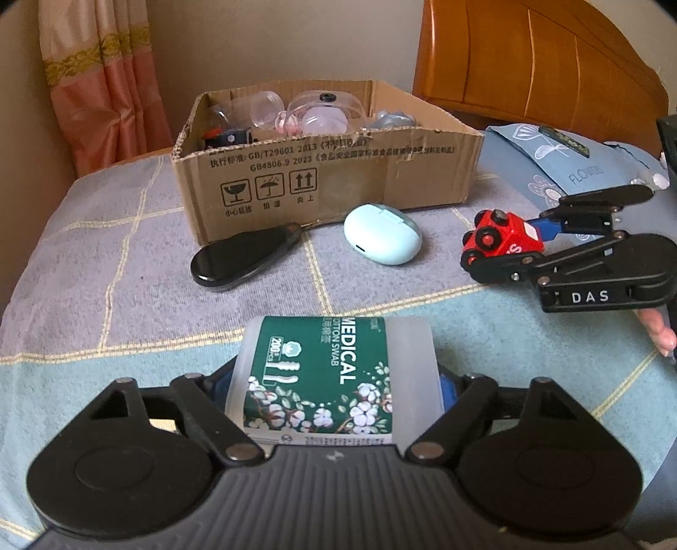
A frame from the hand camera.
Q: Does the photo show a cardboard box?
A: yes
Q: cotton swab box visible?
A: yes
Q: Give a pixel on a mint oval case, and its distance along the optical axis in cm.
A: (x=383, y=239), 21.7 cm
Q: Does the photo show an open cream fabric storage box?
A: no
